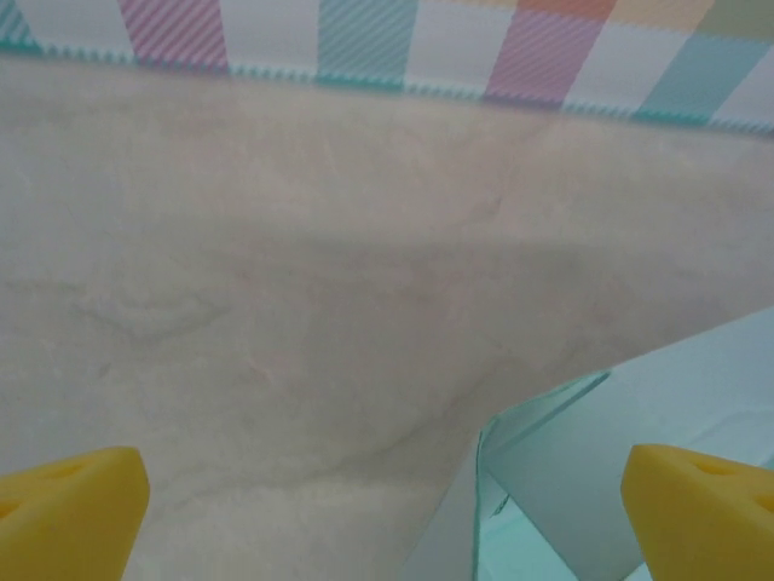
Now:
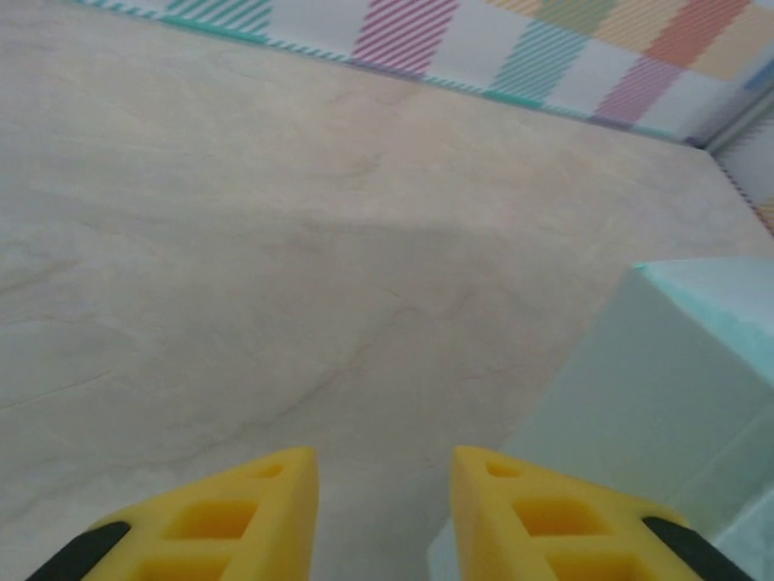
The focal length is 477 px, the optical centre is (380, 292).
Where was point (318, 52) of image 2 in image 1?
[453, 92]
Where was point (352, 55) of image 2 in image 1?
[487, 90]
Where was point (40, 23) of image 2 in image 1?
[221, 102]
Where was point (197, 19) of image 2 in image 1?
[343, 77]
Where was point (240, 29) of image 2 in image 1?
[379, 80]
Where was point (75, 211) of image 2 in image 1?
[233, 265]
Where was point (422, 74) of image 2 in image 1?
[561, 102]
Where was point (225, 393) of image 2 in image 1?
[332, 430]
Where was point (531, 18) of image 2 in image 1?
[690, 32]
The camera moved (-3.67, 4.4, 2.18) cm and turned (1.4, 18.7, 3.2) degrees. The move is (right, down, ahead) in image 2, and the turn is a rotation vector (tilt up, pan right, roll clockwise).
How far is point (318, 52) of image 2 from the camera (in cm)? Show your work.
In image 1: (453, 92)
Lens distortion: small
With the camera's turn undone = (453, 92) rotated by (-1.4, -18.7, -3.2) degrees = (285, 105)
Shift in y = 105 − 52 = 53 px
Pixels from centre = 105 − 292 = -187 px
Depth = (focal length × move down − pixels from centre × move ahead) ÷ shift = (477 × 4.4 − (-187) × 2.18) ÷ 53 = (2098.8 − (-407.66)) ÷ 53 = 2506.46 ÷ 53 = 47.3 cm
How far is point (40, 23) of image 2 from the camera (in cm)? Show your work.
In image 1: (221, 102)
Lens distortion: small
With the camera's turn undone = (221, 102) rotated by (-1.4, -18.7, -3.2) degrees = (9, 96)
Shift in y = 96 − 23 = 73 px
Pixels from centre = 96 − 292 = -196 px
Depth = (focal length × move down − pixels from centre × move ahead) ÷ shift = (477 × 4.4 − (-196) × 2.18) ÷ 73 = (2098.8 − (-427.28)) ÷ 73 = 2526.08 ÷ 73 = 34.6 cm
